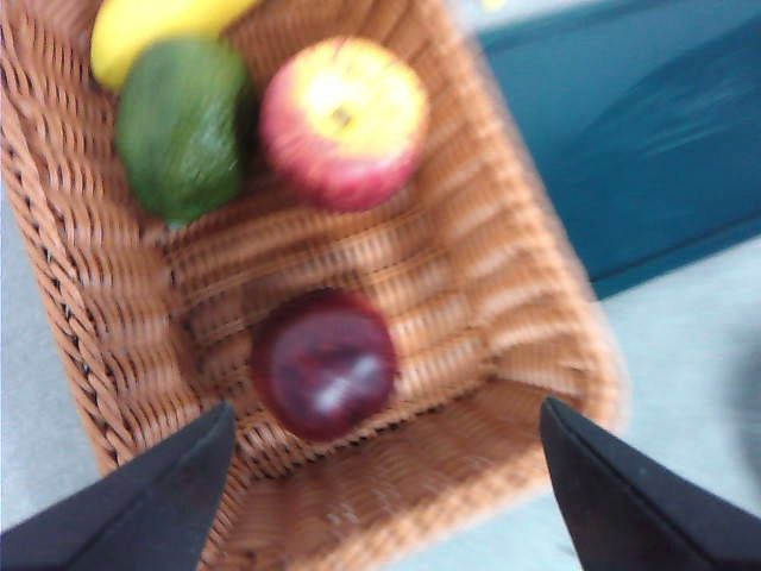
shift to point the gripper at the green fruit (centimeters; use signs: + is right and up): [-8.3, +5.5]
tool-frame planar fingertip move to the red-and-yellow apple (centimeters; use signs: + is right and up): [-1.9, +5.9]
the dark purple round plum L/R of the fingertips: left
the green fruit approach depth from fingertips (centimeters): 11.8
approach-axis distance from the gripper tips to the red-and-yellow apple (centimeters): 11.5
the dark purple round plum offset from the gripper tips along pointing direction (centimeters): 7.2
